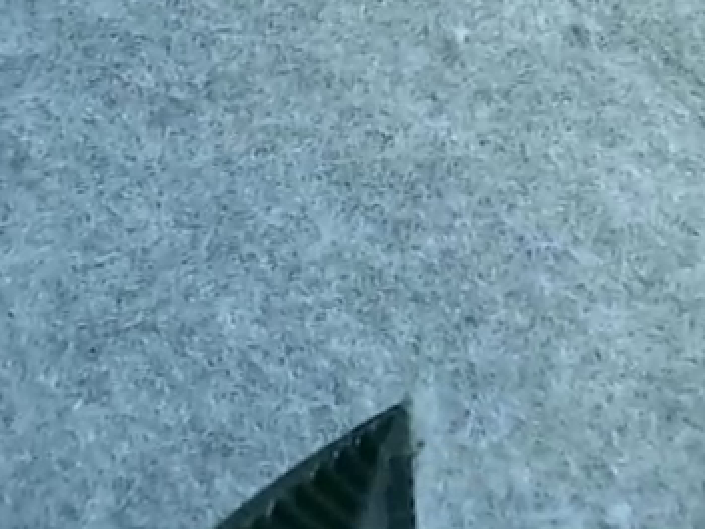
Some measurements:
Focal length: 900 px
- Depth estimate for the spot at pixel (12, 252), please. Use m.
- About 0.199 metres from the camera.
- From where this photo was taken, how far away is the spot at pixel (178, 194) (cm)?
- About 20.3 centimetres.
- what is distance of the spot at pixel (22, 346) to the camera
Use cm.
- Around 19.0 centimetres.
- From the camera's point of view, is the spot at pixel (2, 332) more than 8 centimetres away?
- Yes.
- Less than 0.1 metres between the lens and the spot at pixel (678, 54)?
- No.
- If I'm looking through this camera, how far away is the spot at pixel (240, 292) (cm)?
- Somewhere near 19.3 centimetres.
